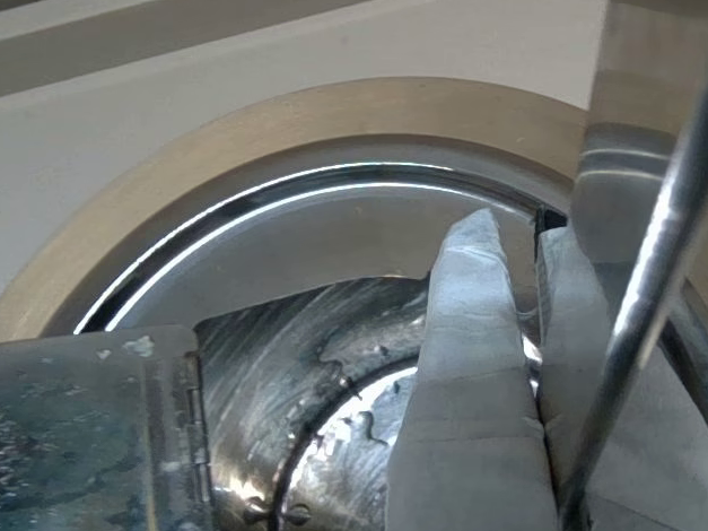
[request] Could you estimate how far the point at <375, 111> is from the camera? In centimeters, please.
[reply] 26.6 cm
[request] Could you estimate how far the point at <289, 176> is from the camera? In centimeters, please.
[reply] 26.3 cm
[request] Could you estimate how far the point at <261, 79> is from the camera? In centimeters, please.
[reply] 29.5 cm
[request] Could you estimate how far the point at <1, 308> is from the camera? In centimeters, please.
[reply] 26.5 cm
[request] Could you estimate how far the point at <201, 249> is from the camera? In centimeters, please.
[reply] 26.3 cm
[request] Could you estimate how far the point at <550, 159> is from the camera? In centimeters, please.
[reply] 23.9 cm
